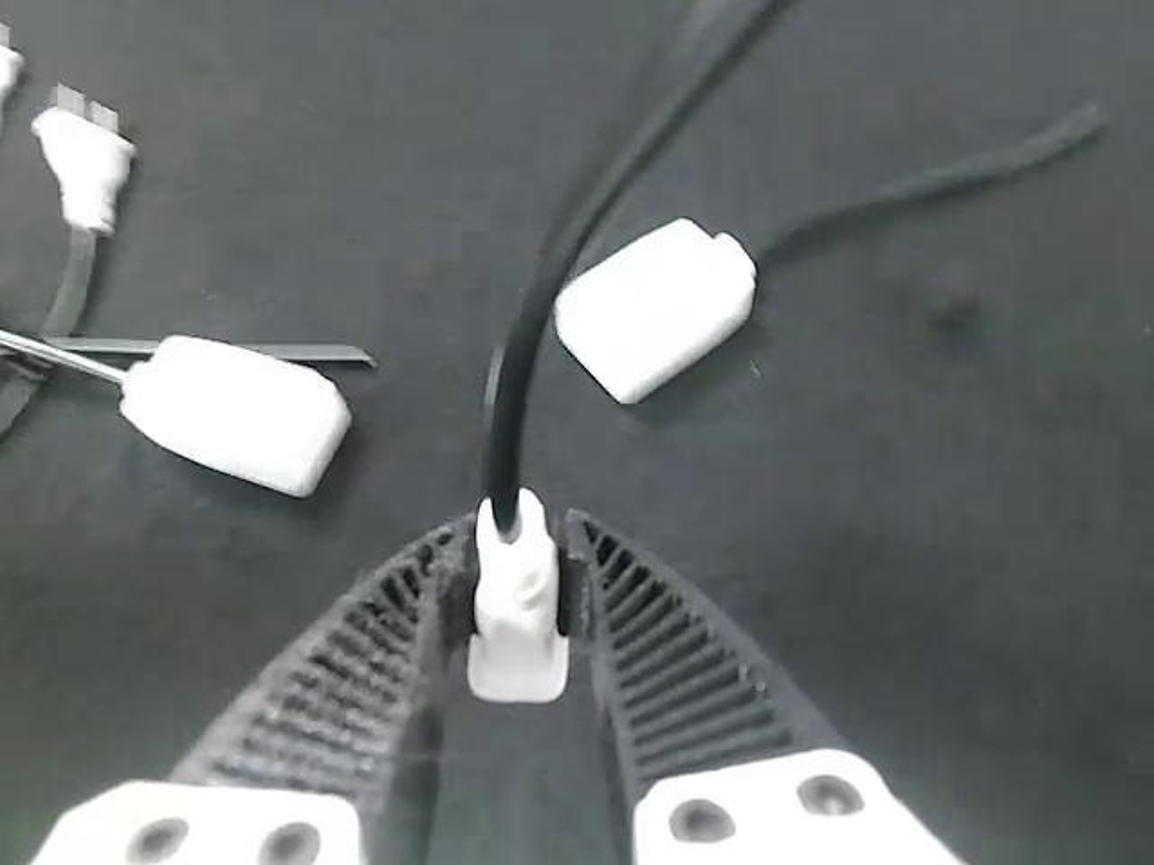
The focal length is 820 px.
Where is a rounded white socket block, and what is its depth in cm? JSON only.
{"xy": [655, 310], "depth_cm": 22.1}
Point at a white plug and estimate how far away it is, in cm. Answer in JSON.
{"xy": [518, 629], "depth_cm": 12.1}
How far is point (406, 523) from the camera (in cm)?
21.7
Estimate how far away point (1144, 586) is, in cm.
19.5
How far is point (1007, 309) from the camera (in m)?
0.231
